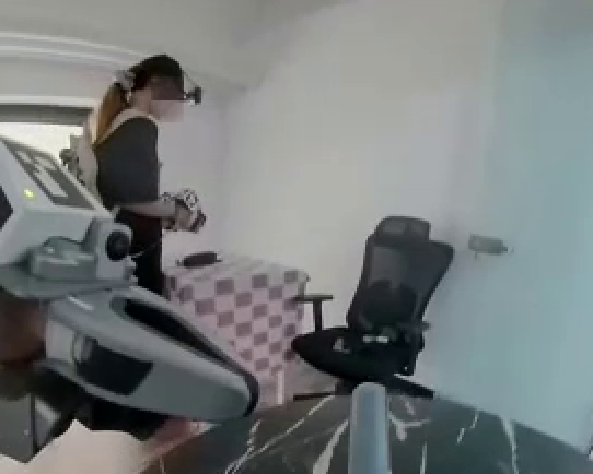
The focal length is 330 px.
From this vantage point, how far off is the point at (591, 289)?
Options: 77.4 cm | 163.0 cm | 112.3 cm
112.3 cm
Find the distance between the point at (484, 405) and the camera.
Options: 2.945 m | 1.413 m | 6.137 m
1.413 m
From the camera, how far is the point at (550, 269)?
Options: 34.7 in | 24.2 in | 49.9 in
49.9 in
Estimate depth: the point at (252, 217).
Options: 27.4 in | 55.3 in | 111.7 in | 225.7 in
111.7 in
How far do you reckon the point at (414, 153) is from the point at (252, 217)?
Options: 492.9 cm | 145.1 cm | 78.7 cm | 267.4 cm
145.1 cm
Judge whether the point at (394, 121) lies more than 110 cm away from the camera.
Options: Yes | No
Yes
